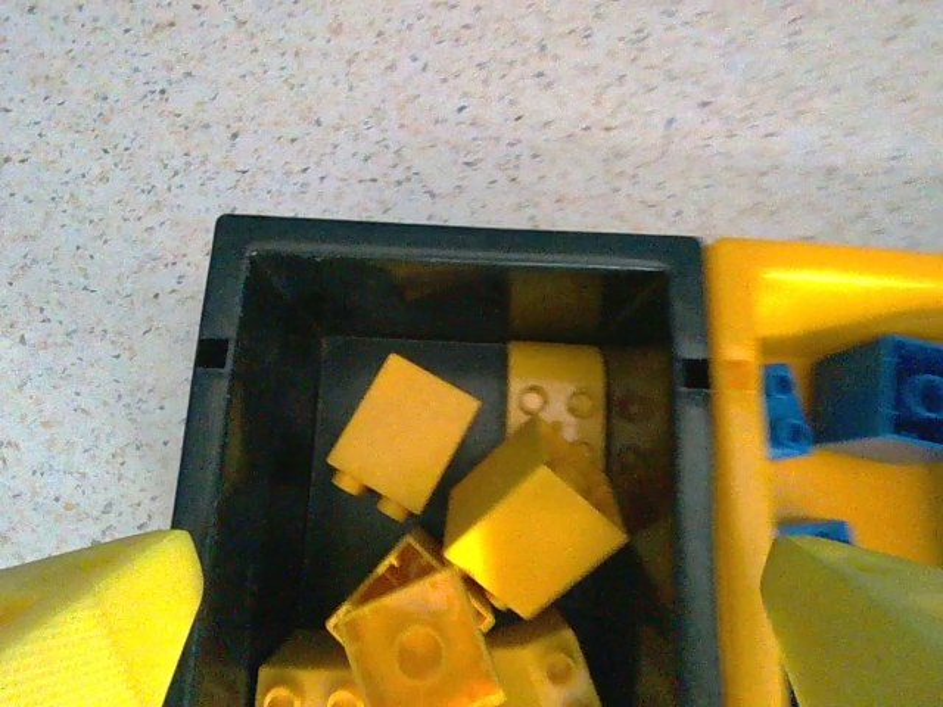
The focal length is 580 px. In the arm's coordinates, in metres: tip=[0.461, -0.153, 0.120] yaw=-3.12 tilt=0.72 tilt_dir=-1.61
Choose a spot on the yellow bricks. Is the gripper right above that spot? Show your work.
Yellow bricks: pixel (531, 523)
Spot straight below the gripper: (467, 538)
Offset right in the picture ≈ 0.016 m
Offset up in the picture ≈ 0.004 m
Picture right, in the arm's axes = (cos(yaw), sin(yaw)) = (cos(-3.12), sin(-3.12)) = (-1.000, -0.022)
Picture up, in the arm's axes = (-sin(yaw), cos(yaw)) = (0.022, -1.000)
Move = offset right * picture right + offset up * picture up = 0.016 * (-1.000, -0.022) + 0.004 * (0.022, -1.000) = (-0.016, -0.004) m
Goal = tip + move = (0.461, -0.153) + (-0.016, -0.004) = (0.445, -0.157) m
Length of the move = sqrt((-0.016)^2 + (-0.004)^2) = 0.016 m
Lined up (within 0.02 m)? 0.016 < 0.02, so yes
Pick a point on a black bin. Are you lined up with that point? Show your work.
Black bin: pixel (221, 442)
Spot straight below the gripper: (467, 538)
Offset right in the picture ≈ -0.056 m
Offset up in the picture ≈ 0.021 m
Picture right, in the arm's axes = (cos(yaw), sin(yaw)) = (cos(-3.12), sin(-3.12)) = (-1.000, -0.022)
Picture up, in the arm's axes = (-sin(yaw), cos(yaw)) = (0.022, -1.000)
Move = offset right * picture right + offset up * picture up = -0.056 * (-1.000, -0.022) + 0.021 * (0.022, -1.000) = (0.056, -0.020) m
Goal = tip + move = (0.461, -0.153) + (0.056, -0.020) = (0.517, -0.173) m
Length of the move = sqrt(0.056^2 + (-0.020)^2) = 0.059 m
Lined up (within 0.02 m)? 0.059 >= 0.02, so no
